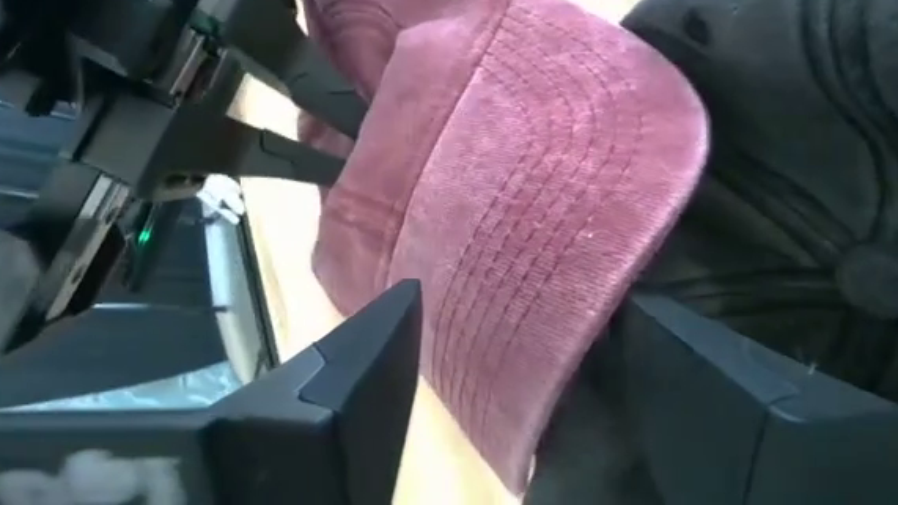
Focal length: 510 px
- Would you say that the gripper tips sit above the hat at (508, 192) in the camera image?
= no
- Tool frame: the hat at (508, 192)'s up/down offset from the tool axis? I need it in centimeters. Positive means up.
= 2.1
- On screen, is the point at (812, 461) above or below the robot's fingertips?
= below
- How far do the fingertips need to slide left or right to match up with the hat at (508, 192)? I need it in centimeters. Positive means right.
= -0.4
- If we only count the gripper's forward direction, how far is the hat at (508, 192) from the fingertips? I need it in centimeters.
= 1.7
